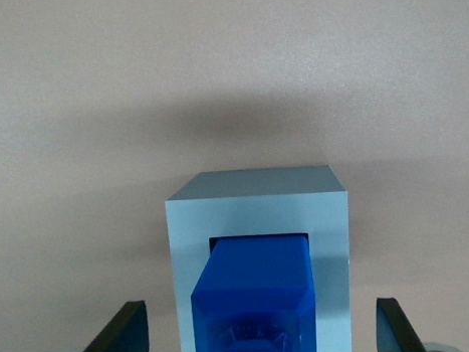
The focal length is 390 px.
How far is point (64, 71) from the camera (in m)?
0.259
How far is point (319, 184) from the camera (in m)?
0.216
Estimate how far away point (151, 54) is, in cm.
25.9
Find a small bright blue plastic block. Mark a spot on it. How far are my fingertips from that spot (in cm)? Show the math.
Where the fingertips would meet: at (265, 296), depth ≈ 15.5 cm
Small bright blue plastic block: at (252, 298), depth ≈ 14.7 cm
Ahead = object depth - fingertip depth = 14.7 - 15.5 = -0.8 cm
Right of the fingertips ≈ -0.4 cm
Down from the fingertips ≈ -0.2 cm
Total distance = √(ahead² + right² + down²) = √((-0.8)² + (-0.4)² + (-0.2)²) = 0.9 cm
